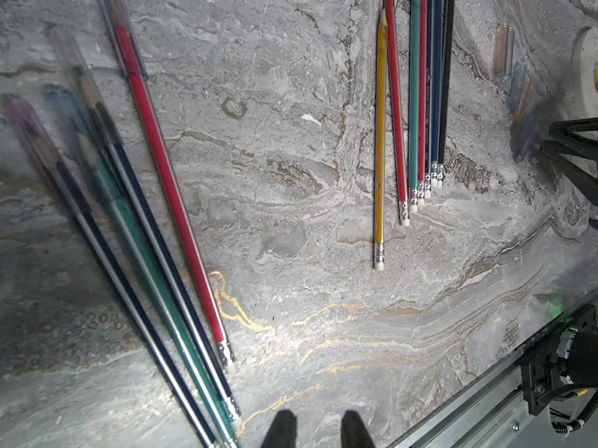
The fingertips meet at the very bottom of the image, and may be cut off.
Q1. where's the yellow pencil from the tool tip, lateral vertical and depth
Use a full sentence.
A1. Measured from the fingertips in the gripper frame, the yellow pencil lies 4.7 cm right, 13.1 cm up and 21.4 cm forward.

